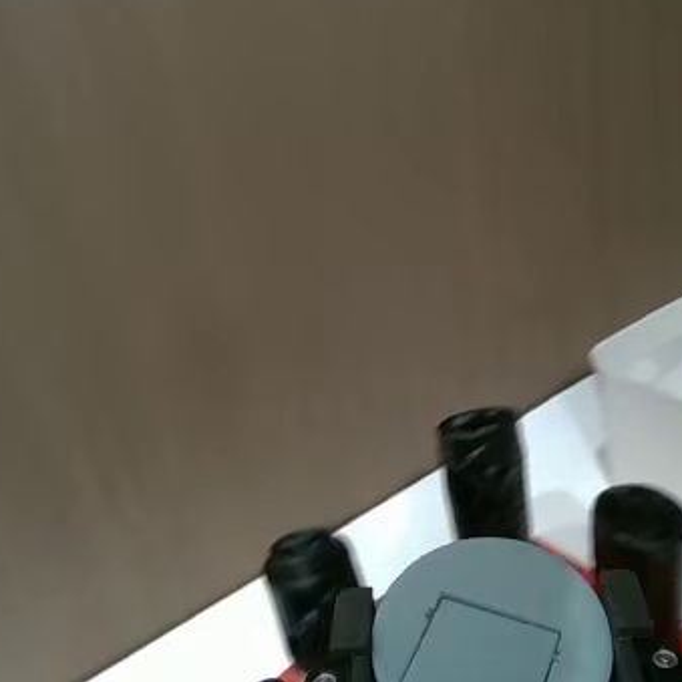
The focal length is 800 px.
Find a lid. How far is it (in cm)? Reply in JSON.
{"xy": [479, 660], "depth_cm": 16.4}
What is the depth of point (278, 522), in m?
0.592
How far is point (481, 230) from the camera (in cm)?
65.1
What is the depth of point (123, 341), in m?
0.476
